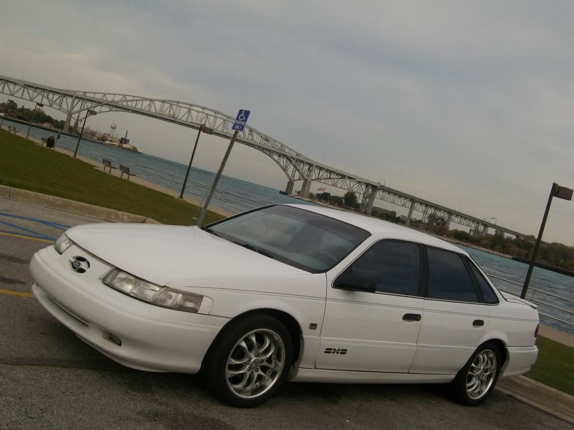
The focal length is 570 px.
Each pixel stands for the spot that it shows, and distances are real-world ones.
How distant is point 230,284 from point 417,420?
2216 mm

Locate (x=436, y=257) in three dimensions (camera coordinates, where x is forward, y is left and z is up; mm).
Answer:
(5336, -1387, -393)

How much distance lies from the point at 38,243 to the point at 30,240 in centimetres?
16

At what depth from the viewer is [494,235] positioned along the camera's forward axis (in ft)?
204

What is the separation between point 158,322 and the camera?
11.5 feet

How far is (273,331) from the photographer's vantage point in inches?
155

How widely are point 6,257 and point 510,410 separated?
5.68 meters

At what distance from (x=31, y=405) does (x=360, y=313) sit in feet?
7.80

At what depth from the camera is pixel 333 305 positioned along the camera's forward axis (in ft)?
14.0

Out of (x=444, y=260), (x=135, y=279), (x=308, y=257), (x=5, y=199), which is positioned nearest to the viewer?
(x=135, y=279)

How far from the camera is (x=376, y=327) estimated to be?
4551 millimetres

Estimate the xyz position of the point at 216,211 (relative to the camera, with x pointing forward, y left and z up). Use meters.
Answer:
(28.20, 3.48, 0.18)

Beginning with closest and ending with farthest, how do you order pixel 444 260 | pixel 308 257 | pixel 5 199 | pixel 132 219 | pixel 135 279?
pixel 135 279, pixel 308 257, pixel 444 260, pixel 5 199, pixel 132 219

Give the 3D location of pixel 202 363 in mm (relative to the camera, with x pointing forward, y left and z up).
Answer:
(3818, 564, -989)

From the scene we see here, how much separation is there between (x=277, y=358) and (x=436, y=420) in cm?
181

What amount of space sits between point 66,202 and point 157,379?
883 centimetres

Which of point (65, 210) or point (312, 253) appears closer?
point (312, 253)

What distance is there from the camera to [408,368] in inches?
195

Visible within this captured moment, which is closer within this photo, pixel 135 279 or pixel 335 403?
pixel 135 279

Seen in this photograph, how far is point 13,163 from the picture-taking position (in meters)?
17.5

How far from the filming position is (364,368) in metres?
4.62

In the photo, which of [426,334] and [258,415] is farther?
[426,334]

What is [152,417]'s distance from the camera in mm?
3406
